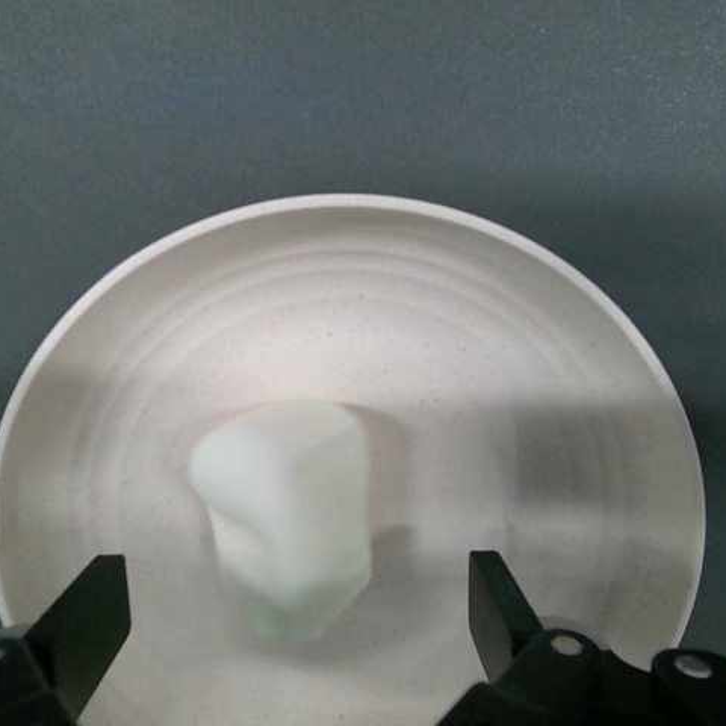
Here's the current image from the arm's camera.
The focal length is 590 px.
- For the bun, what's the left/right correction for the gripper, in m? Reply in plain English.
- The arm's lateral step to align the jaws with the bun is 0.006m to the left.
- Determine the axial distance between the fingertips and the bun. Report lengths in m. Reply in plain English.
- The along-axis distance from the fingertips to the bun works out to 0.020m.
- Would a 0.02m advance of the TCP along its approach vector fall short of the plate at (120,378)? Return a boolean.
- False
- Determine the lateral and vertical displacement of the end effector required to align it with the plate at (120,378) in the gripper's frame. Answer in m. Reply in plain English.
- The in-plane displacement from the gripper axis to the plate at (120,378) amounts to 0.052m to the left and 0.059m up.
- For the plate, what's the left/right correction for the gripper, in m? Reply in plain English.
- Measured left/right from the fingertips, the plate sits 0.052m to the left.
